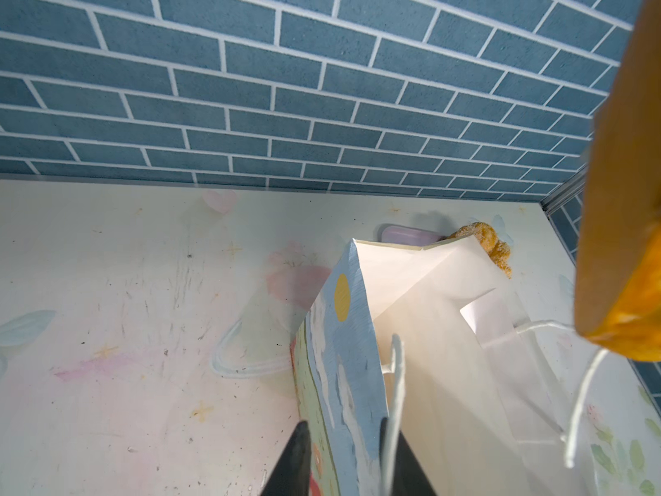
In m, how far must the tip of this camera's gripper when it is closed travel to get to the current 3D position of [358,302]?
0.062

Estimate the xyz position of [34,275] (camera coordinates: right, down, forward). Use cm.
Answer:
(-38.2, 3.3, 38.0)

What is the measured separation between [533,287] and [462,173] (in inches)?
11.38

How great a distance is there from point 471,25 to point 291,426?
21.25 inches

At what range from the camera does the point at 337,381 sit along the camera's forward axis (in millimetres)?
165

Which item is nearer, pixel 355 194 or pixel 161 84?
pixel 161 84

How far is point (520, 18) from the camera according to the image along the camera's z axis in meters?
0.372

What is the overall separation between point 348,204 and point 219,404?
38.6 cm

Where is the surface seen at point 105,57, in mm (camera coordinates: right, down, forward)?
(-255, -201, 349)

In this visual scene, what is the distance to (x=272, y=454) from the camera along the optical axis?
335 mm

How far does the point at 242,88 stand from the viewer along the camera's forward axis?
0.394 m

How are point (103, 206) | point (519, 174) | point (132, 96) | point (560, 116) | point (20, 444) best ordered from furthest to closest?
point (519, 174)
point (560, 116)
point (103, 206)
point (132, 96)
point (20, 444)

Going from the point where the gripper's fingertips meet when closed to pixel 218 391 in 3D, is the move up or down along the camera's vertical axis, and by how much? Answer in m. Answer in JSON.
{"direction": "down", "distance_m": 0.116}

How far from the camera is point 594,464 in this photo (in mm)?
416

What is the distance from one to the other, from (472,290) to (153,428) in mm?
375

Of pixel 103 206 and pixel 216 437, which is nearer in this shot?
pixel 216 437

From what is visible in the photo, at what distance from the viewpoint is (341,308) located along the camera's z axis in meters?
0.166

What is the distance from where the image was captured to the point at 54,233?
16.32 inches

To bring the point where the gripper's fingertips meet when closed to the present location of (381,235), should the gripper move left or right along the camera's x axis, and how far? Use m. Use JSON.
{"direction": "right", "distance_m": 0.099}

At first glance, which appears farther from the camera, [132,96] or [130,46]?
[132,96]

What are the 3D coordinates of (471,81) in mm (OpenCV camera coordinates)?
(218, -236, 434)

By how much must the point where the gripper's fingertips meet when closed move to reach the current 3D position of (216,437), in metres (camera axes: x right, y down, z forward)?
(-0.142, 0.158, 0.241)

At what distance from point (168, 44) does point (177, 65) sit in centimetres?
2.1

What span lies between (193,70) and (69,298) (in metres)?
0.313

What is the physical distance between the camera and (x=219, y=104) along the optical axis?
408 mm

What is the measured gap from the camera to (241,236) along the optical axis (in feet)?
1.556

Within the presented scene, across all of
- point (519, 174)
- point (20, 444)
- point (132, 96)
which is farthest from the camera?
point (519, 174)
